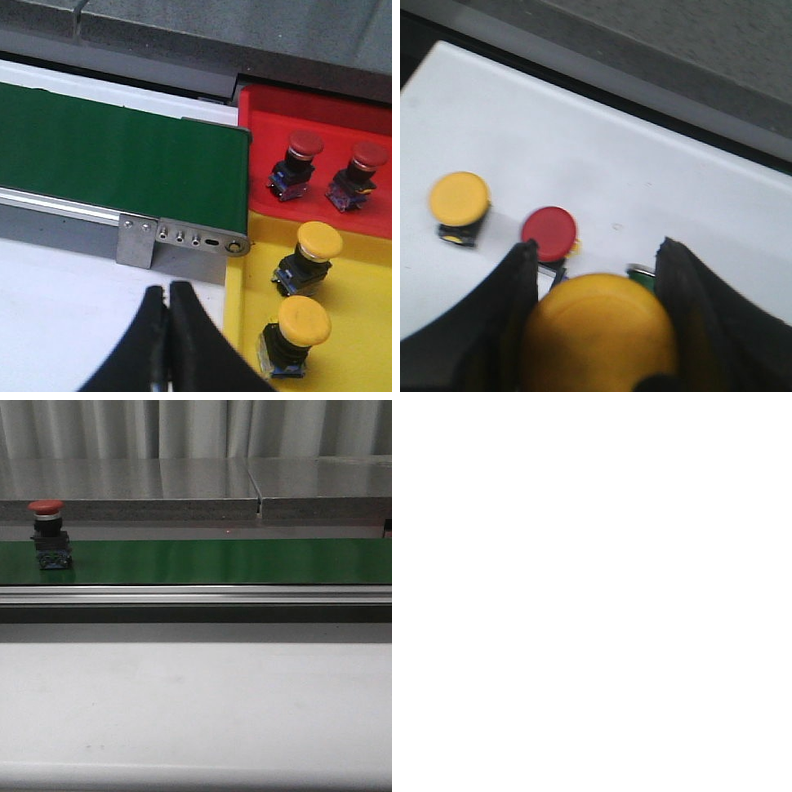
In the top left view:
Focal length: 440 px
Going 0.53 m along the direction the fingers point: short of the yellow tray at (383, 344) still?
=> No.
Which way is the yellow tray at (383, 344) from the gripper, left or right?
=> Right.
